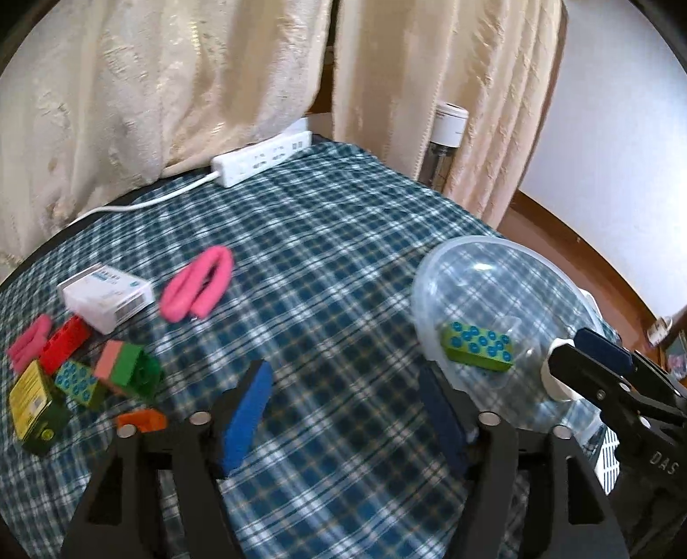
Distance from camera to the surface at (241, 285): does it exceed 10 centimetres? yes
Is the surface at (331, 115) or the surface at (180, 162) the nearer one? Comparing the surface at (331, 115) and the surface at (180, 162), the smaller distance from the camera belongs to the surface at (180, 162).
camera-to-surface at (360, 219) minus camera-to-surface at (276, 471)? Relative to the camera, the surface at (360, 219) is deeper than the surface at (276, 471) by 18.2 centimetres.
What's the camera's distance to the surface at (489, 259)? Relative to the camera, the surface at (489, 259) sits at a depth of 28.2 centimetres.
